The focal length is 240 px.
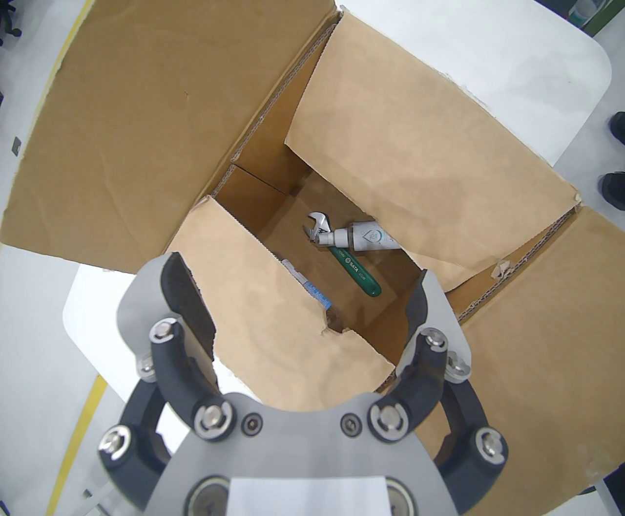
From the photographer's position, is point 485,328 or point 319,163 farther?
point 319,163

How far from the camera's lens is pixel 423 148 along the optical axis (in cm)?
18.6

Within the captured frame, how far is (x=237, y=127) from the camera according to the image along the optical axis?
0.200 metres

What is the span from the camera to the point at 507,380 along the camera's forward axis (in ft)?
0.511

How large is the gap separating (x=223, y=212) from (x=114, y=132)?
95mm

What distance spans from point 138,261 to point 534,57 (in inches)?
21.60

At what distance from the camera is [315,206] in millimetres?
352

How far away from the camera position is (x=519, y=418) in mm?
152

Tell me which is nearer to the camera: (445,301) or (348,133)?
(445,301)

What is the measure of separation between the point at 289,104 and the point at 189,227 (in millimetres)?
151

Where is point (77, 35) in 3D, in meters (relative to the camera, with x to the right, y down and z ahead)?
(-0.131, -0.130, 0.115)

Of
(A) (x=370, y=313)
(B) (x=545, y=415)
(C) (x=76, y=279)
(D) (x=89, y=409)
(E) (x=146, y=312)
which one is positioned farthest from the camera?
(D) (x=89, y=409)

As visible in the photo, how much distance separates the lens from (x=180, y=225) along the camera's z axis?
229 mm

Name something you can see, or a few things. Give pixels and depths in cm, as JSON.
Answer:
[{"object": "green-handled wrench", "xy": [358, 273], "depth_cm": 33.7}, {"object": "white tube", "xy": [364, 236], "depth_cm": 30.1}, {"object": "box", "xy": [122, 122], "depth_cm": 15.7}]

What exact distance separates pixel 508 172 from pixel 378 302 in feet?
0.729

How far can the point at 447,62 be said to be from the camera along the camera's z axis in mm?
297

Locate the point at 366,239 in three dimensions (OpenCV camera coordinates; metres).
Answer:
(0.082, -0.027, 0.301)

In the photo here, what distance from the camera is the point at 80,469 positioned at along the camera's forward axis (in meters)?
1.486
